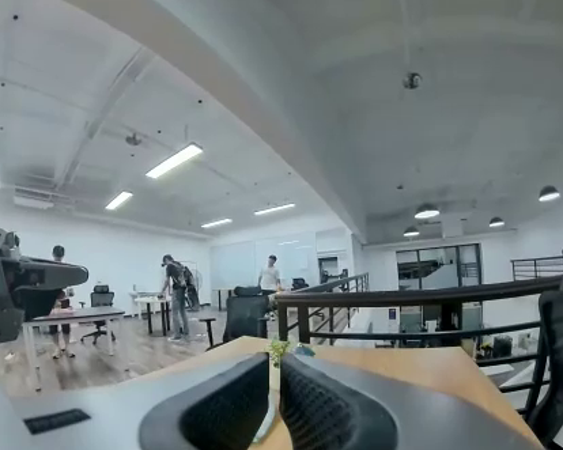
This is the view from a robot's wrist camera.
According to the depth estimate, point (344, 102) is 2.73 m from the camera.
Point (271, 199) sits 6.15 m from the camera.
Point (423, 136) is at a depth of 3.20 m.
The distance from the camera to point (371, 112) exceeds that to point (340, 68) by 0.64 m.
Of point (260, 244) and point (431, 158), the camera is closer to point (431, 158).
